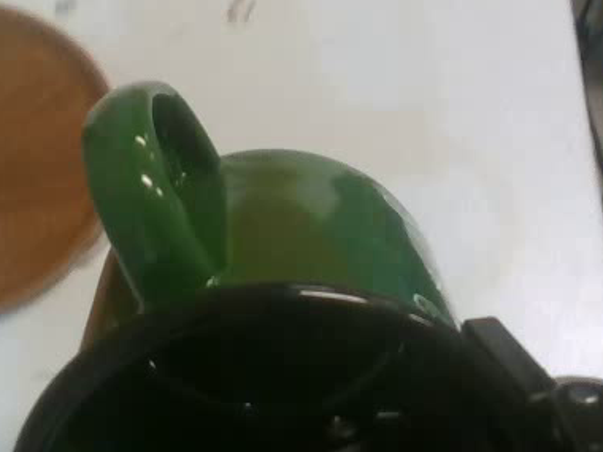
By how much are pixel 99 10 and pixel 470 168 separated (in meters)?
0.19

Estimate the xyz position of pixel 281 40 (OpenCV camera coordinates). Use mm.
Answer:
(-9, -86, 444)

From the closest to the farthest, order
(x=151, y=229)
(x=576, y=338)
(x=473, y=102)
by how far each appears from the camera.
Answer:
1. (x=151, y=229)
2. (x=576, y=338)
3. (x=473, y=102)

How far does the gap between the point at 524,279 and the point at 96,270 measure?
0.592ft

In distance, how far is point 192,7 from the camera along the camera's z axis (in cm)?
45.0

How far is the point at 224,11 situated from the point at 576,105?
167 mm

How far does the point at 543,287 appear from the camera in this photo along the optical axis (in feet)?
1.33

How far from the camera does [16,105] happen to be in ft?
1.37

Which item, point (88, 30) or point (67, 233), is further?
point (88, 30)

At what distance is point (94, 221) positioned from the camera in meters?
0.40

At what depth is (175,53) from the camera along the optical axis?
0.44m

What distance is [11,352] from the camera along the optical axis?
394 mm

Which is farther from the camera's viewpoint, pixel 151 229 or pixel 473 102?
pixel 473 102

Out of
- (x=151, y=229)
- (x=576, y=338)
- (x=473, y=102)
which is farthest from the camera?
(x=473, y=102)

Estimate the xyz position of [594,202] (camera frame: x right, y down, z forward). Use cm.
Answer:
(12.7, -1.0, 41.8)

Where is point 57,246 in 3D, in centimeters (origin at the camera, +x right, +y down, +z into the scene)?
(-10.0, 0.8, 39.6)

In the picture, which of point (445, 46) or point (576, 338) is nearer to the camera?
point (576, 338)

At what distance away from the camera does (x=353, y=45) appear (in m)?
0.44

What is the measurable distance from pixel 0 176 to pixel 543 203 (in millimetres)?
232

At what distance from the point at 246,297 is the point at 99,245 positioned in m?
0.28

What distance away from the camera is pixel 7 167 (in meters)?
0.41

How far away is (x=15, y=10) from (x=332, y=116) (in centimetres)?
15.0

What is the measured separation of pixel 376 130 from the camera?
1.408ft
